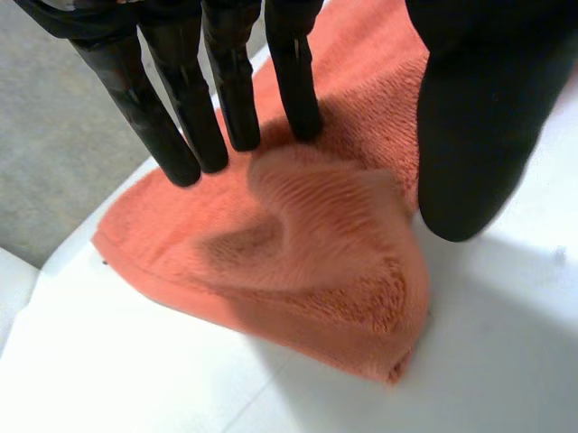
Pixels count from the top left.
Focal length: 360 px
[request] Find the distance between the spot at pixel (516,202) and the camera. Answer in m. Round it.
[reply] Approximately 0.12 metres
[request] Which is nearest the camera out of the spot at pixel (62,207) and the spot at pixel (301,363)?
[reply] The spot at pixel (301,363)
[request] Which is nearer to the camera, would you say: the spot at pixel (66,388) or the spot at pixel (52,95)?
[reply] The spot at pixel (66,388)
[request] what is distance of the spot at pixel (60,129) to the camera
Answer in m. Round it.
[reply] Approximately 0.51 metres
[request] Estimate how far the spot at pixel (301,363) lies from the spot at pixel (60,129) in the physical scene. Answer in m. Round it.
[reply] Approximately 0.54 metres
